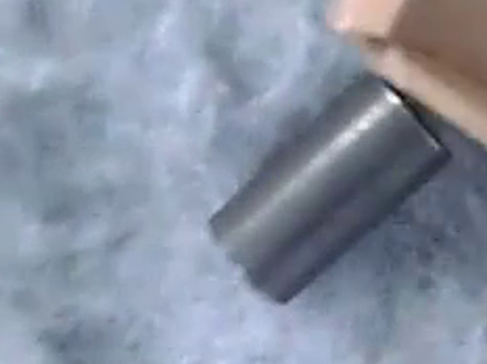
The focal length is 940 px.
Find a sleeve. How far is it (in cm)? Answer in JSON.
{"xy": [327, 187], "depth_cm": 14.3}
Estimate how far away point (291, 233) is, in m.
0.145
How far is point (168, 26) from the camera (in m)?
0.149
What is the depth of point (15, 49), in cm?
15.2
